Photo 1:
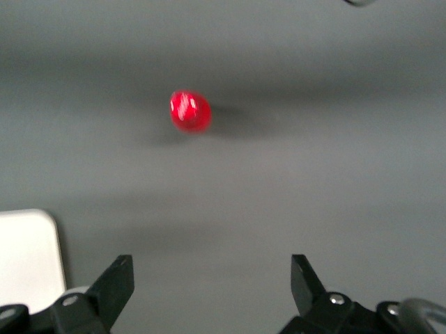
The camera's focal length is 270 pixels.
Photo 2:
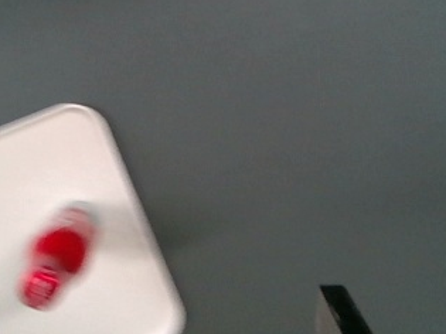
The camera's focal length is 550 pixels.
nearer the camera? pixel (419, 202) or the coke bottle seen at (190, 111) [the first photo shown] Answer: the coke bottle seen at (190, 111)
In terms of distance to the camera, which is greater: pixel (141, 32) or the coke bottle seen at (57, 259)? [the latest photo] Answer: pixel (141, 32)
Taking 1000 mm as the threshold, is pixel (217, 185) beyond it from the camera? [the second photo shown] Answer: no
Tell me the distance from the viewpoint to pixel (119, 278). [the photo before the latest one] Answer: 126 mm
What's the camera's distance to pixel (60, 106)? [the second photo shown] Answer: 534 mm
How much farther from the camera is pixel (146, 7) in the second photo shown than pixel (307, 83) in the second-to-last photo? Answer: 95 mm
